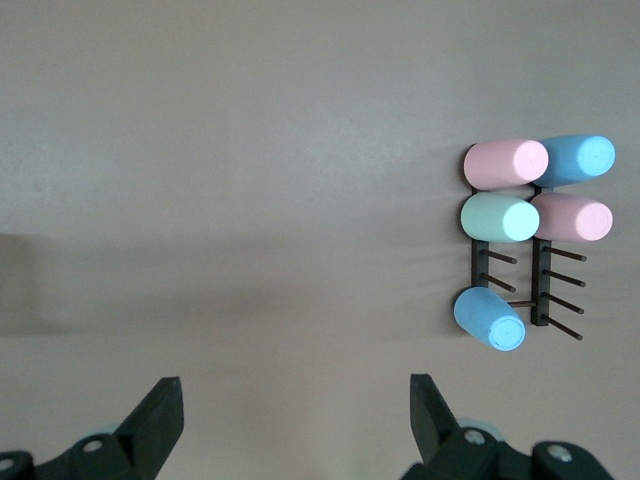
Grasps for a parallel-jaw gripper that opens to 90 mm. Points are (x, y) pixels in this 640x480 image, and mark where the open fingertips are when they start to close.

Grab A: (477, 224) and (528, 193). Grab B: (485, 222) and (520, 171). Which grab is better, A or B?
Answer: A

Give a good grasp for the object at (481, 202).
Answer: [[497, 248], [508, 189]]

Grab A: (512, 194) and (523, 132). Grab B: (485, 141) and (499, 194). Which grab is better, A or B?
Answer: A

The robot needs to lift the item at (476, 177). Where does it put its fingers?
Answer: [[504, 190], [518, 133]]

